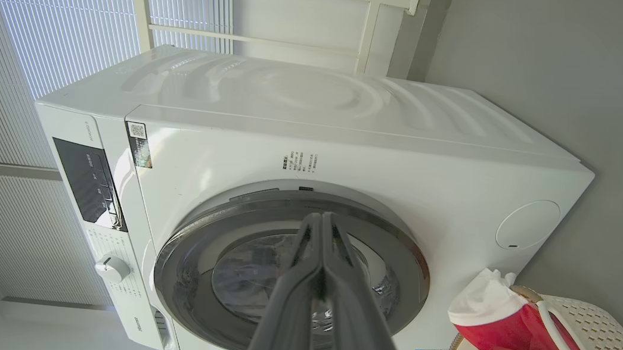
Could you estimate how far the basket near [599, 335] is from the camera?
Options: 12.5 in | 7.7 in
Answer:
12.5 in
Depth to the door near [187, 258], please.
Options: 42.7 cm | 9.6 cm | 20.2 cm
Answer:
42.7 cm
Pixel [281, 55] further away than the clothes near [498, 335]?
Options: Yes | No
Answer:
Yes
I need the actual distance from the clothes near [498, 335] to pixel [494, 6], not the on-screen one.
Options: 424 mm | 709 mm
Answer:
709 mm
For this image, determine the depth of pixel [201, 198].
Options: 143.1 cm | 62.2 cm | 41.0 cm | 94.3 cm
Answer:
41.0 cm
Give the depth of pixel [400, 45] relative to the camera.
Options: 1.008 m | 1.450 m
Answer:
1.008 m
